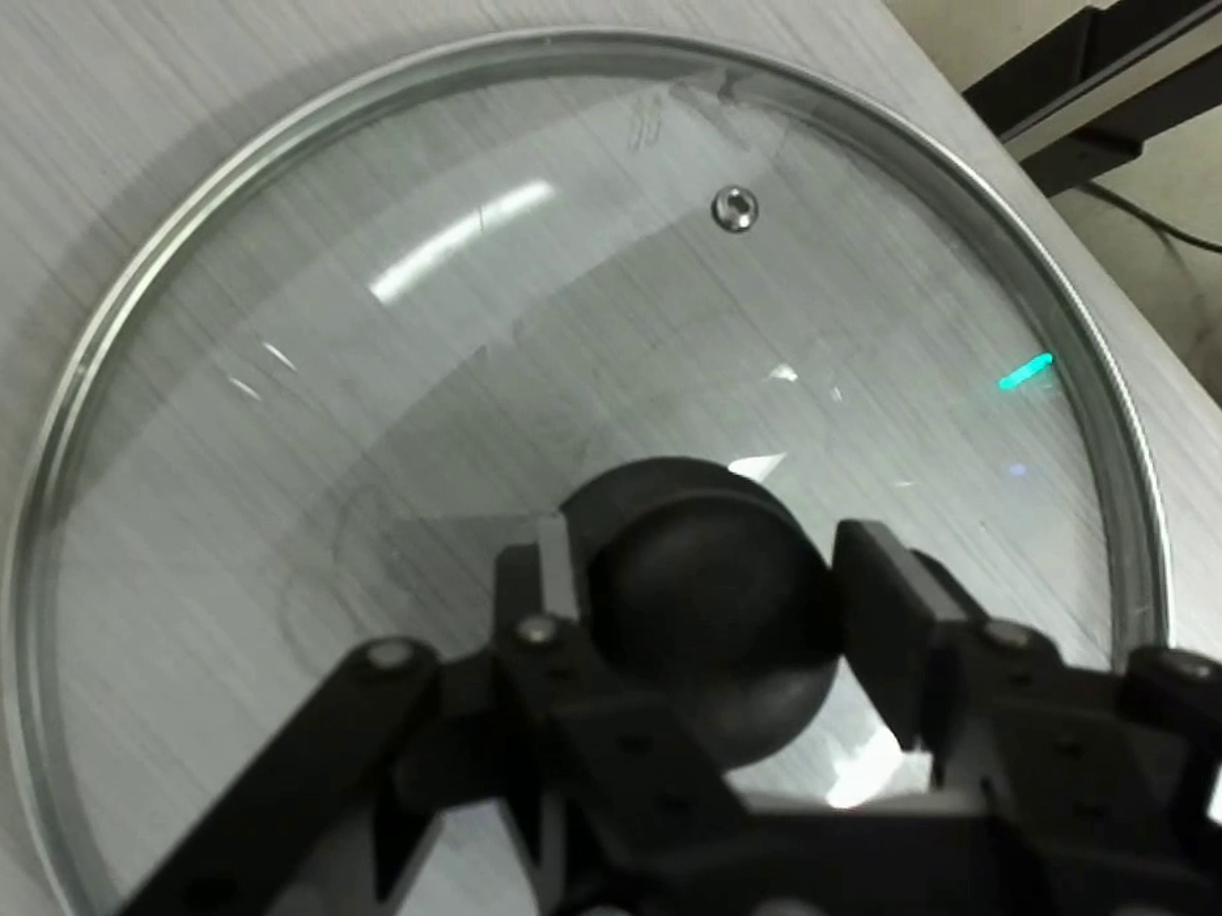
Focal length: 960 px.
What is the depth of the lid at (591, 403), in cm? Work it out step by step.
Actual span ~ 24.4 cm
Edge pixels: (11, 556), (1063, 280)
Apparent span = sqrt((1063 - 11)**2 + (556 - 280)**2) = 1088 px
Depth = focal length * actual span / apparent span = 960 * 24.4 / 1088 = 21.5 cm
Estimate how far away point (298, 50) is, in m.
0.218
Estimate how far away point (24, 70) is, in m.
0.210
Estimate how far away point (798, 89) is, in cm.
23.3
